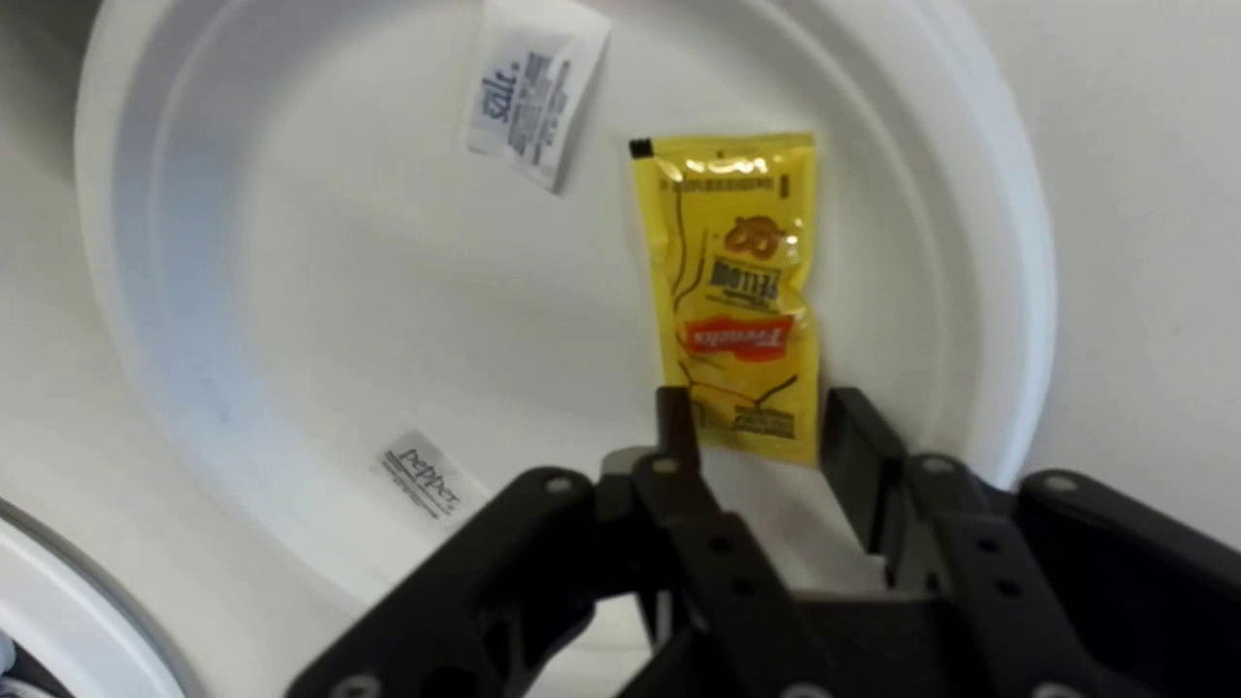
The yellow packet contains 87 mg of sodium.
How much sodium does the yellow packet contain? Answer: 87 mg of sodium
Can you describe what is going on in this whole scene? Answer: A black gripper reaches in over a round white plate holding three condiment packets: a white salt packet, a white pepper packet and a yellow French's mustard packet. The gripper's fingers are near one end of the mustard packet. Part of another round white item shows in the bottom left corner.
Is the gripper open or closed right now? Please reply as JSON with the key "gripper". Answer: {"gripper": "open"}
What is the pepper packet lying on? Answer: The pepper packet is lying on a white plate.
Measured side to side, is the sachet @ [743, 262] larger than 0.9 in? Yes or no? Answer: yes
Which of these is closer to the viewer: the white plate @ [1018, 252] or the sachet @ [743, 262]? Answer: the white plate
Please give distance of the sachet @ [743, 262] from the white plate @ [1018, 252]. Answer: ~2.0 in
